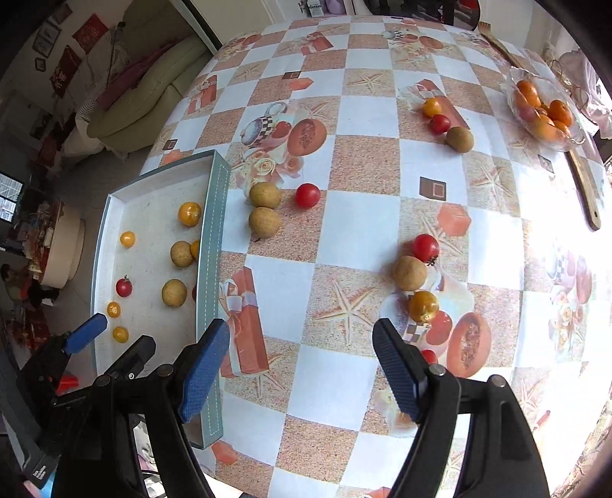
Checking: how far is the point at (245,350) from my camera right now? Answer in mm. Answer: 192
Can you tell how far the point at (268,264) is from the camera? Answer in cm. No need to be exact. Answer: 20
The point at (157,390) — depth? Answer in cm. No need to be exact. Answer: 6
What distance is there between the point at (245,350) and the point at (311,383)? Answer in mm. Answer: 64
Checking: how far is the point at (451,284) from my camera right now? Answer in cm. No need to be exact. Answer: 16
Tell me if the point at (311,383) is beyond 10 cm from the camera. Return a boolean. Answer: true
